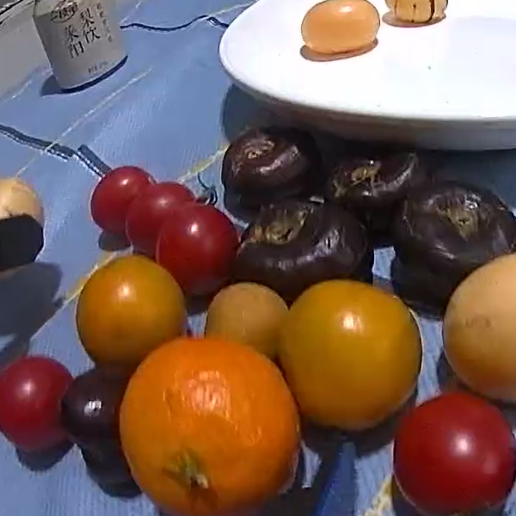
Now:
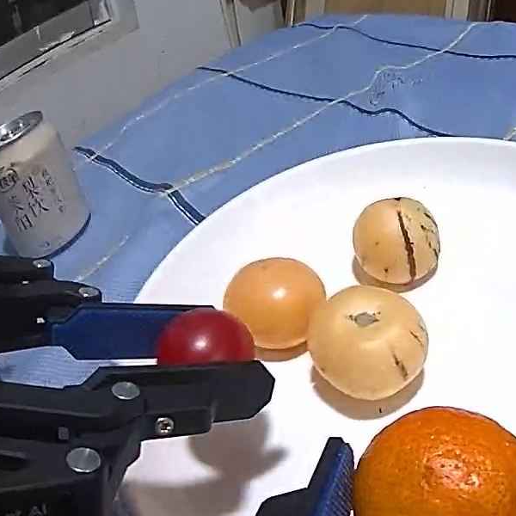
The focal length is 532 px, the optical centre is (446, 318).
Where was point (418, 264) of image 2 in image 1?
[435, 4]
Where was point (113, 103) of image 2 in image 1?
hidden
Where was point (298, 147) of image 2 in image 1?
out of view
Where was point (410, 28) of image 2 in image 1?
out of view
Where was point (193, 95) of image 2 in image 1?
out of view
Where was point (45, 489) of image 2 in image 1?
on the gripper
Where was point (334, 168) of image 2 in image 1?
out of view
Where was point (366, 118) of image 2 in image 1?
out of view
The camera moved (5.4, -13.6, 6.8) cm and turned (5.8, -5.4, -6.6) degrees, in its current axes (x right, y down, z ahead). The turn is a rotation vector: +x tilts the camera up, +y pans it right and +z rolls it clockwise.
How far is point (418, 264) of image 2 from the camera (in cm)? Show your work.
In image 1: (435, 4)
Lens distortion: too large to triangulate
Estimated depth ~ 22.8 cm
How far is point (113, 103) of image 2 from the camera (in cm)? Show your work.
In image 1: hidden, so can't triangulate
Estimated depth ~ 110.7 cm
